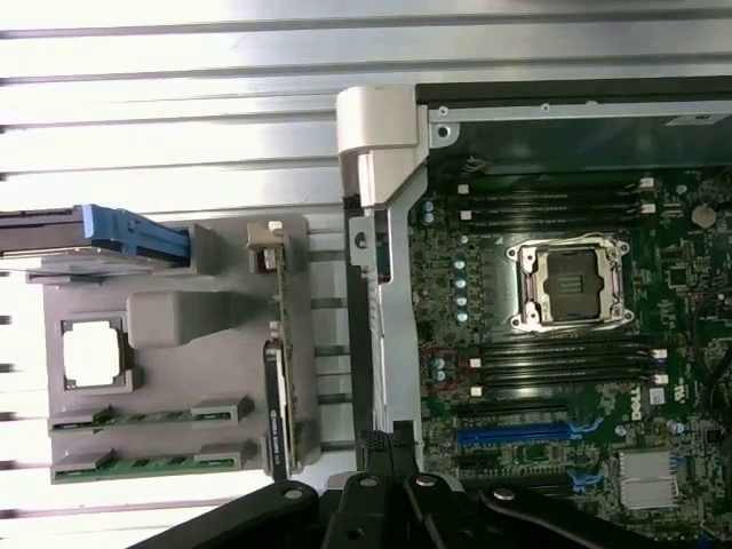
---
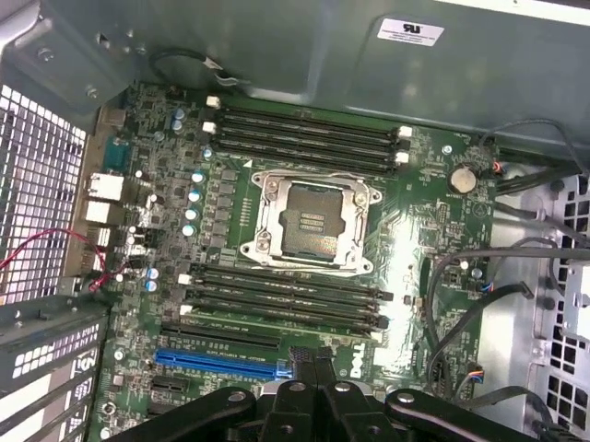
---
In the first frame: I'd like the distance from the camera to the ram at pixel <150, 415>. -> 355 millimetres
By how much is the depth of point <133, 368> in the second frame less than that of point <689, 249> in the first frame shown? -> 93 millimetres
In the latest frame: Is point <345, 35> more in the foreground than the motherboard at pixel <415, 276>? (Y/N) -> Y
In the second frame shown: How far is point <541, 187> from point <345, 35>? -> 232 millimetres
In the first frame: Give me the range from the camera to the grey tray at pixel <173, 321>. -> 231 millimetres
